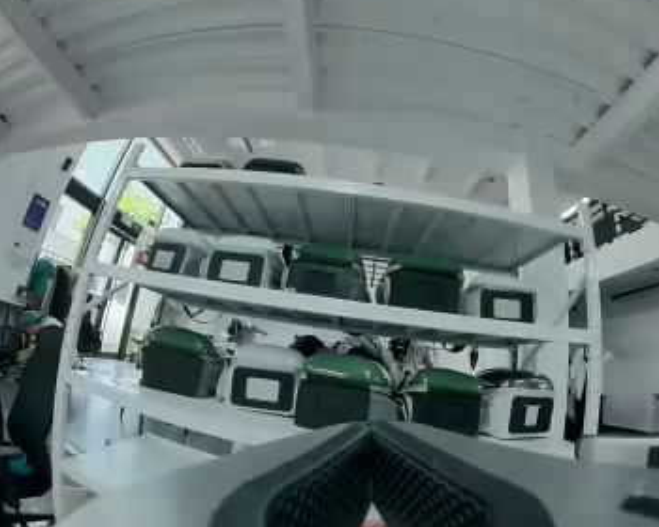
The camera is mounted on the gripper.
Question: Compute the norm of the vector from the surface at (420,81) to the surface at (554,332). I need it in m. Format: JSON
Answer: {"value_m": 1.56}

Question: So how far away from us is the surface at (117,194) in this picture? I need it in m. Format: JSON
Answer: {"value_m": 1.05}

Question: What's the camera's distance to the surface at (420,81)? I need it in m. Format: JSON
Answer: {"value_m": 1.52}

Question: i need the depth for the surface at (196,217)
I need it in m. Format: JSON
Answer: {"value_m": 1.48}

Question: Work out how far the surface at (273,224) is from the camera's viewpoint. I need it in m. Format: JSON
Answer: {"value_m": 1.41}

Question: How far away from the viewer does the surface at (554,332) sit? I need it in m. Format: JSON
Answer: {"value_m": 0.77}

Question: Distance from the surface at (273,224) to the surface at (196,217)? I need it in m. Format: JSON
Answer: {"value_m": 0.45}

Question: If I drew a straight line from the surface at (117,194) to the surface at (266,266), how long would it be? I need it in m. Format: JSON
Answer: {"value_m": 0.71}

